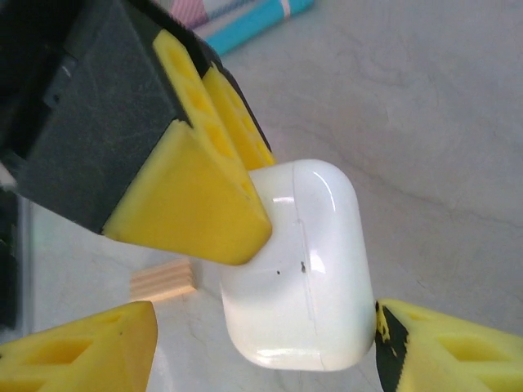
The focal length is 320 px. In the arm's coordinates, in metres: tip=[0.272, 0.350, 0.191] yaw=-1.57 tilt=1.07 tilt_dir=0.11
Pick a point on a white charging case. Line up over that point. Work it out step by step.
White charging case: at (301, 270)
Going straight down, the gripper lands at: (262, 318)
Offset right in the picture ≈ 0.013 m
Offset up in the picture ≈ 0.008 m
Picture right, in the arm's axes = (cos(yaw), sin(yaw)) = (cos(-1.57), sin(-1.57)) = (0.001, -1.000)
Picture up, in the arm's axes = (-sin(yaw), cos(yaw)) = (1.000, 0.001)
Move = offset right × picture right + offset up × picture up = 0.013 × (0.001, -1.000) + 0.008 × (1.000, 0.001) = (0.008, -0.013) m
New position = tip + move = (0.272, 0.350) + (0.008, -0.013) = (0.280, 0.337) m
Distance to move = √(0.008² + (-0.013)²) = 0.015 m
Already lined up (within 0.02 m)? 0.015 < 0.02, so yes
